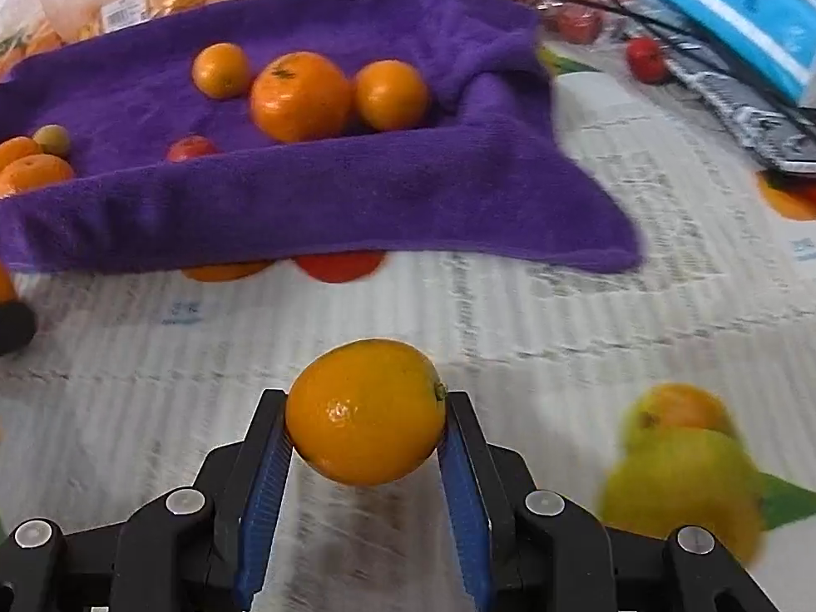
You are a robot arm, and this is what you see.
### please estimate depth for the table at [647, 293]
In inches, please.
6.1 inches.

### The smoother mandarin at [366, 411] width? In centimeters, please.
3.4 centimeters.

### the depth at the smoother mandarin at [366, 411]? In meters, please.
0.099 meters.

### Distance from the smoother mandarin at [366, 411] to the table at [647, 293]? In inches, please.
4.4 inches.

